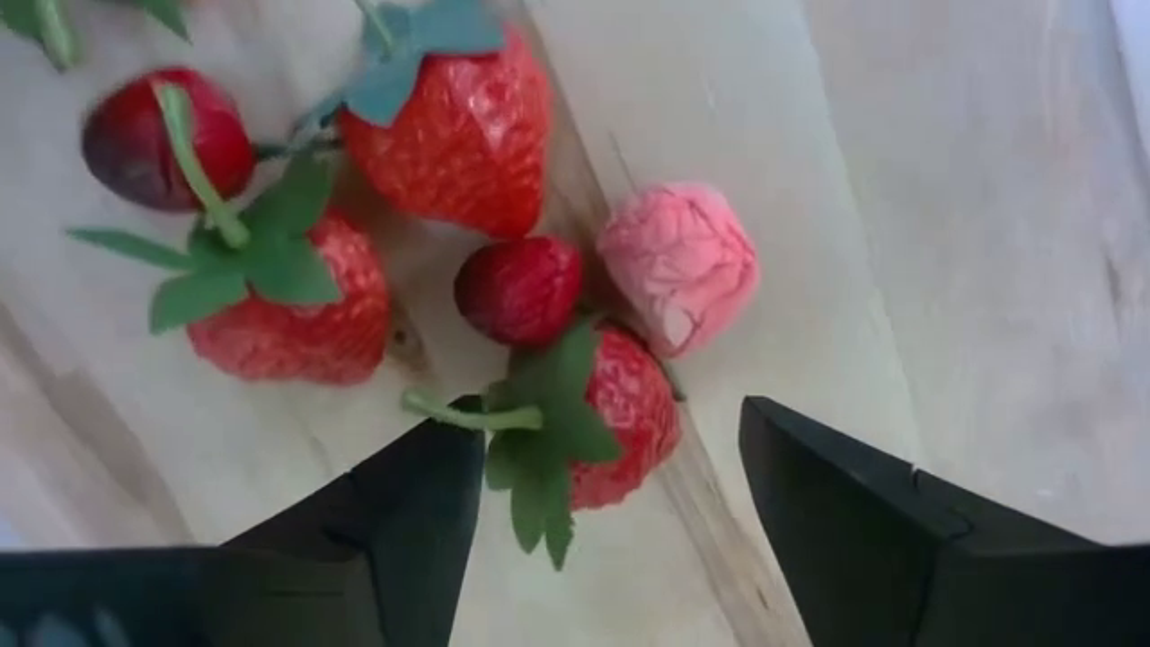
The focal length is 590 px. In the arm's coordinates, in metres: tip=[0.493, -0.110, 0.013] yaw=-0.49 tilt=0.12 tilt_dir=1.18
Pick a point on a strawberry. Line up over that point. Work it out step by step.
Strawberry: pixel (602, 414)
Where the gripper would land: (631, 422)
Offset right in the image ≈ -0.006 m
Offset up in the image ≈ 0.008 m
Image right, in the arm's axes = (cos(yaw), sin(yaw)) = (cos(-0.49), sin(-0.49)) = (0.882, -0.471)
Image up, in the arm's axes = (-sin(yaw), cos(yaw)) = (0.471, 0.882)
Move = offset right × image right + offset up × image up = -0.006 × (0.882, -0.471) + 0.008 × (0.471, 0.882) = (-0.002, 0.010) m
New position = tip + move = (0.493, -0.110) + (-0.002, 0.010) = (0.491, -0.100) m
Length of the move = √((-0.002)² + 0.010²) = 0.010 m
Lined up already (within 0.02 m)? 0.010 < 0.02, so yes
